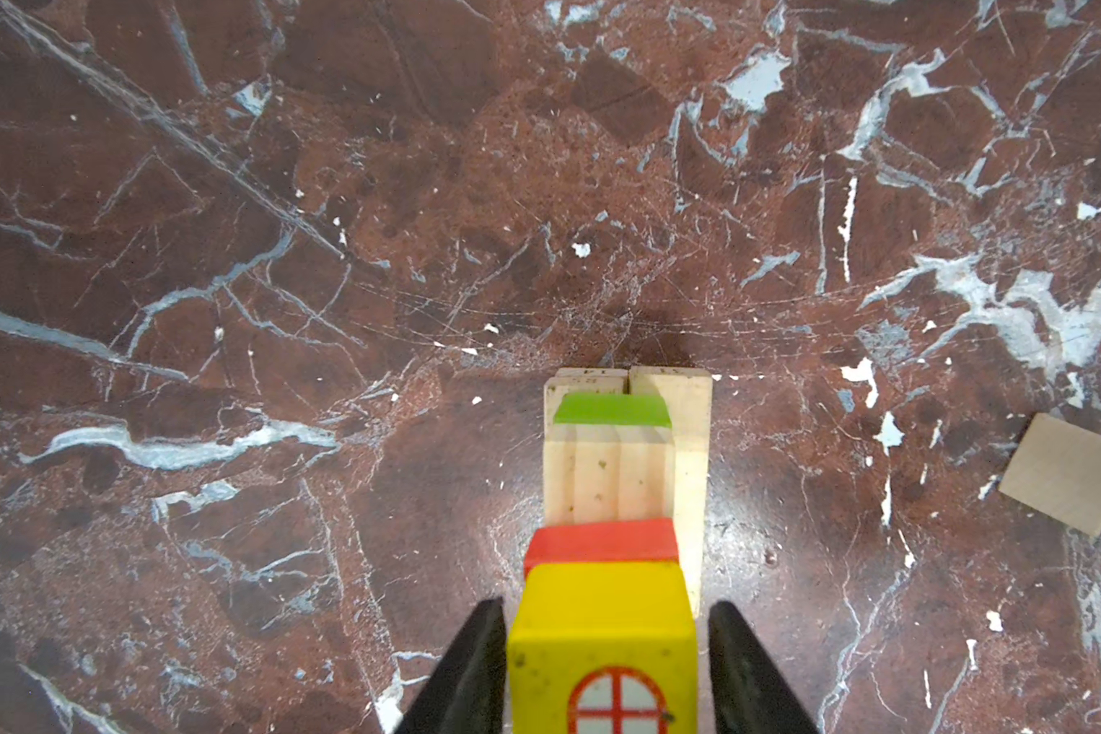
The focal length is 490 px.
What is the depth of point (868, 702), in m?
0.191
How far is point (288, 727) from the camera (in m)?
0.202
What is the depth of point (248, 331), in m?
0.180
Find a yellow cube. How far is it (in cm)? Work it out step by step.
Pixel: (603, 635)
Edge pixels: (509, 675), (696, 675)
Apparent size = 696 - 509 = 187 px
Real size ≈ 2.8 cm
Depth = focal length × real size / apparent size = 490 × 2.8 / 187 = 7.3 cm
